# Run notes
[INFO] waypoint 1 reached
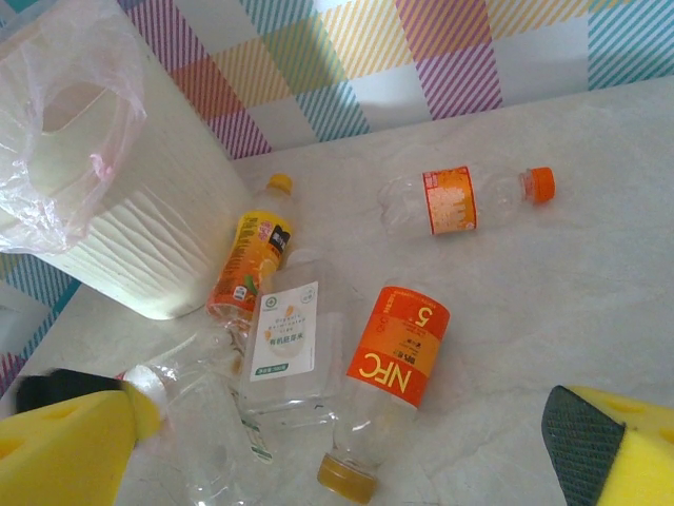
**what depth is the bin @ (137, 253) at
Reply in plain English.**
Looks like 16.7 in.

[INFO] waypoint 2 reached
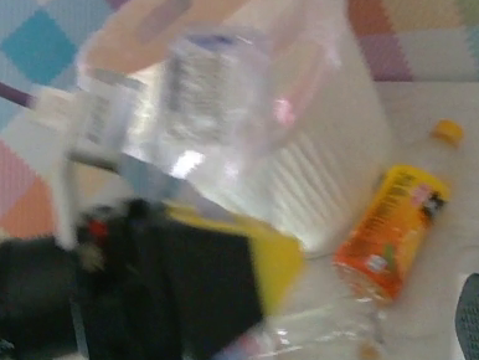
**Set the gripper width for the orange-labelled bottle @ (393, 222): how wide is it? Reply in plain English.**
About 2.3 in, judging by the image.

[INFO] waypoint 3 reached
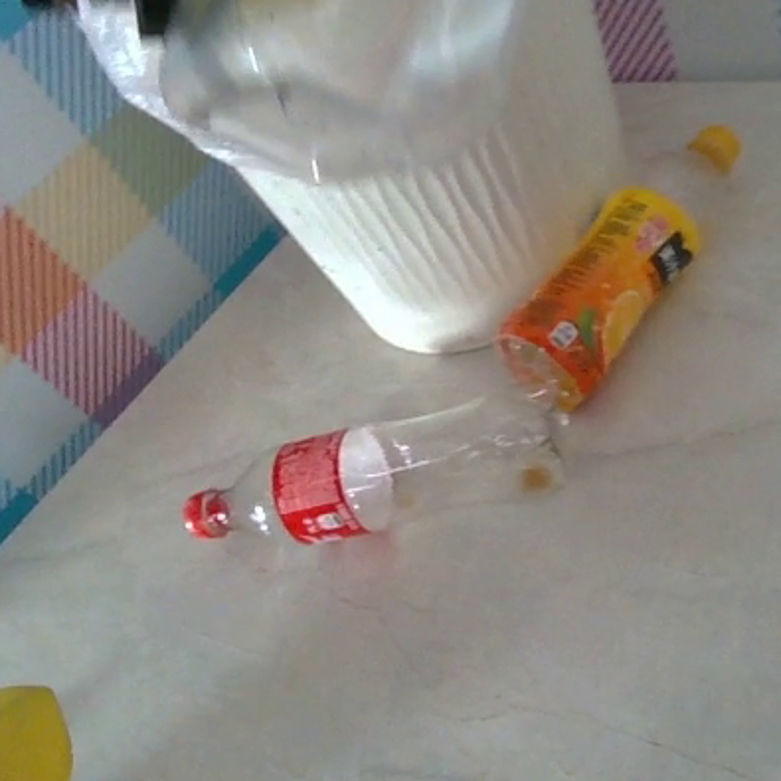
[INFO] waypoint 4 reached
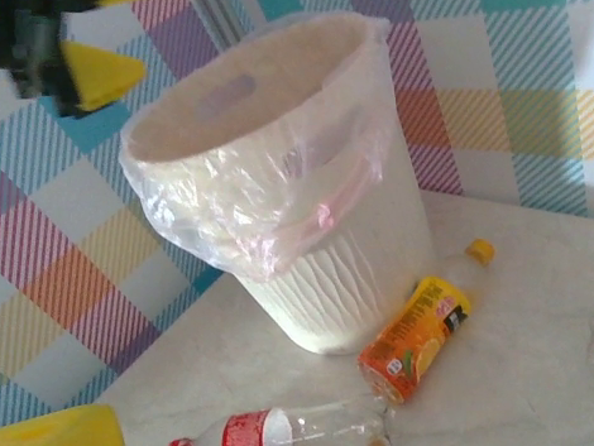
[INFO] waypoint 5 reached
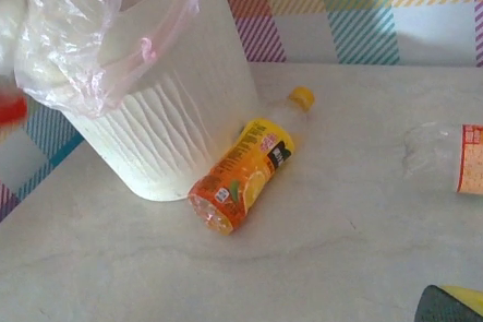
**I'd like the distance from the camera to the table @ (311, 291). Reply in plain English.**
Roughly 15.0 in.

